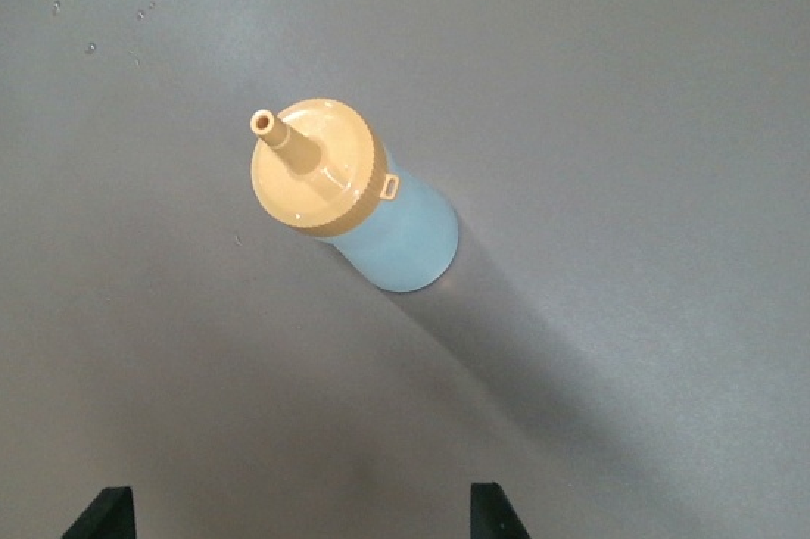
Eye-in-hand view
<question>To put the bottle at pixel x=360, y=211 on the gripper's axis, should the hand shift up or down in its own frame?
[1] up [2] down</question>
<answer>1</answer>
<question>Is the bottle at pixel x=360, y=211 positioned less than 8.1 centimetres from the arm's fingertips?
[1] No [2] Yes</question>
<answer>1</answer>
